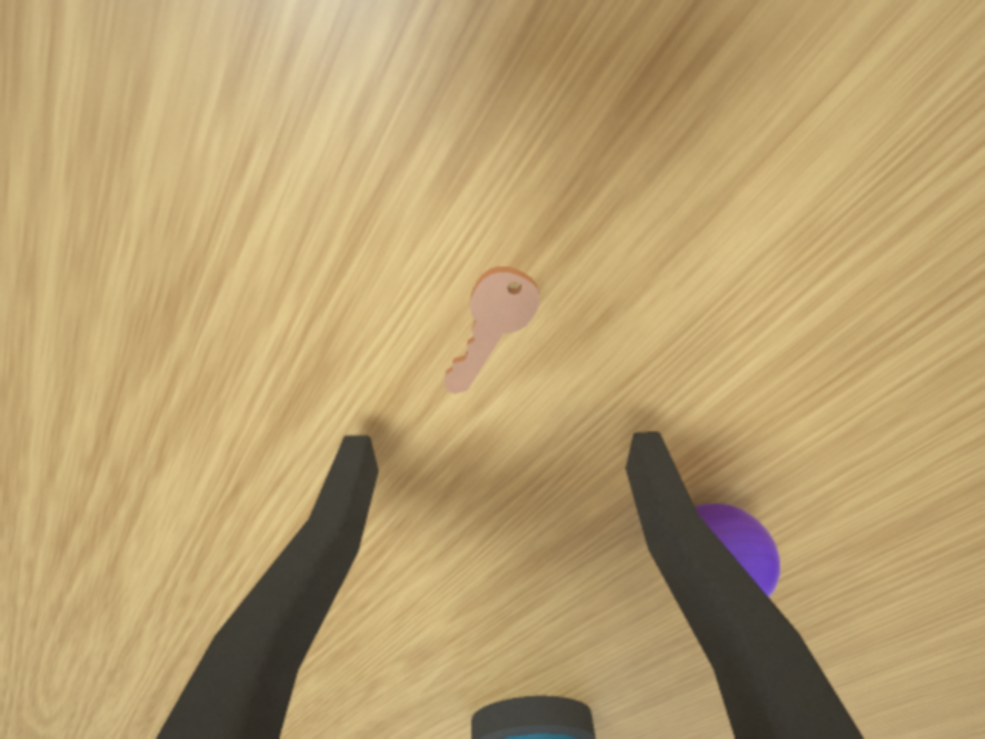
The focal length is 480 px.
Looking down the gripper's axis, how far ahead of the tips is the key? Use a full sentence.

Projected onto the approach axis, the distance from the fingertips to the key comes to 0.010 m.

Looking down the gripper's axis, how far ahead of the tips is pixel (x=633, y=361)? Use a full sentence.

Projected onto the approach axis, the distance from the fingertips to pixel (x=633, y=361) comes to 0.015 m.

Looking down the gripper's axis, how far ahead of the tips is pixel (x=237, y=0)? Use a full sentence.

Projected onto the approach axis, the distance from the fingertips to pixel (x=237, y=0) comes to 0.011 m.

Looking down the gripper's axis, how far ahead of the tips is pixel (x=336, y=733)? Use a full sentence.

Projected onto the approach axis, the distance from the fingertips to pixel (x=336, y=733) comes to 0.010 m.

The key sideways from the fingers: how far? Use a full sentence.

With respect to the gripper tips, the lateral displacement of the key is 0.003 m to the left.

